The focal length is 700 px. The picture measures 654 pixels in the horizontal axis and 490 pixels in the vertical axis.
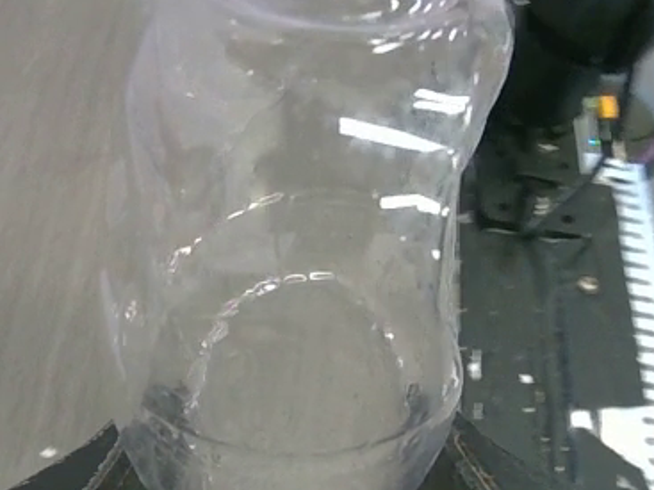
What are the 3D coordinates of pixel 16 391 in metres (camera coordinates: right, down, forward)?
(-0.140, 0.066, 0.307)

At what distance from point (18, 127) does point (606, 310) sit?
34.1 cm

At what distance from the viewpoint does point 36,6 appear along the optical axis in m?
0.431

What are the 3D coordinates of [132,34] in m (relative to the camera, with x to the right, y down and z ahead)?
(-0.118, -0.126, 0.435)

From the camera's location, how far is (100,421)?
308mm

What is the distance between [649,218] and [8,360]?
377 mm

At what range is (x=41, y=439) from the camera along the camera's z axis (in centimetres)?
29.8

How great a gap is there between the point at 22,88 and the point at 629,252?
365mm

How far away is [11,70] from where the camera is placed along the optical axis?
402 millimetres

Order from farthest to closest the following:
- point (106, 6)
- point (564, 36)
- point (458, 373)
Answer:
point (106, 6)
point (564, 36)
point (458, 373)

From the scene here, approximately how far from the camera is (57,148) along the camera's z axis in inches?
14.98

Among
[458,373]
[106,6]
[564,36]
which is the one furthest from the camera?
[106,6]

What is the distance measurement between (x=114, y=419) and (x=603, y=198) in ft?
1.037

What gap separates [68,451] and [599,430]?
0.859 ft

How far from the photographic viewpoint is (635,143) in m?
0.475

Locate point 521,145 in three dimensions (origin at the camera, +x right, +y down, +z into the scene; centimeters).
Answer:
(11.9, -6.0, 43.9)

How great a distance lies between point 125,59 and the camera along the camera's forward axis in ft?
1.388

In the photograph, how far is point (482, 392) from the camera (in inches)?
13.98

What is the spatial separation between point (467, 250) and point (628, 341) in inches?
4.03

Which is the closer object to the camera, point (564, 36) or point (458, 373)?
point (458, 373)

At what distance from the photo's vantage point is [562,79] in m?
0.408

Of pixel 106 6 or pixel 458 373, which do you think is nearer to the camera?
pixel 458 373
